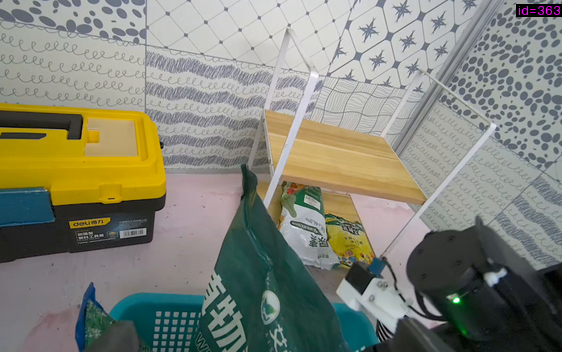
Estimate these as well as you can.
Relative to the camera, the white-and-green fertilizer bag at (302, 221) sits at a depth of fifty-five centimetres.
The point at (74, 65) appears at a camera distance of forty-seven centimetres.
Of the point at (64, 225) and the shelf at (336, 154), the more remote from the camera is the shelf at (336, 154).
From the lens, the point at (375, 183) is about forty-nine centimetres away.
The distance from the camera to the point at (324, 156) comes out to fifty-one centimetres.
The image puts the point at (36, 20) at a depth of forty-two centimetres.
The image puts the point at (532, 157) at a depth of sixty-eight centimetres.
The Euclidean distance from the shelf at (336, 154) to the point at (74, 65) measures fifty centimetres.
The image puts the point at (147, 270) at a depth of forty-six centimetres.
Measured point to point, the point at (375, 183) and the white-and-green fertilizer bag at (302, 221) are fifteen centimetres apart.
